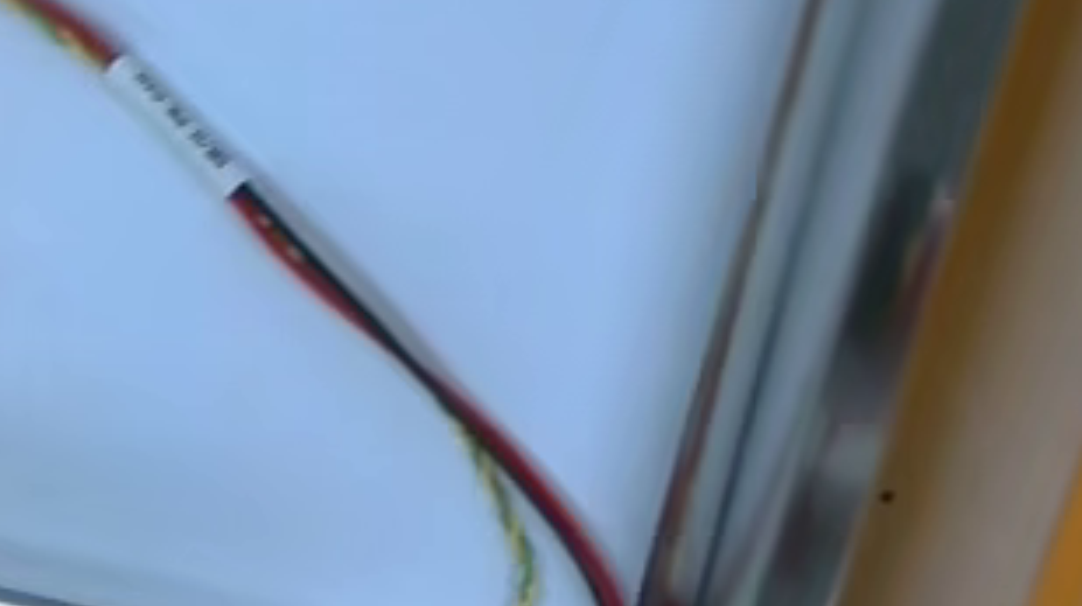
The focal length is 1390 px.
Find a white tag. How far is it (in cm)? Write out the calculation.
Pixel: (138, 85)
Endpoints: (115, 63), (239, 186)
Apparent size = √((239 - 115)² + (186 - 63)²) = 175 px
Actual size ≈ 2.4 cm
Depth = focal length × actual size / apparent size = 1390 × 2.4 / 175 = 19.1 cm
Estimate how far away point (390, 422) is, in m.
0.215
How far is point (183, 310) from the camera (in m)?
0.209
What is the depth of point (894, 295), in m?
0.178
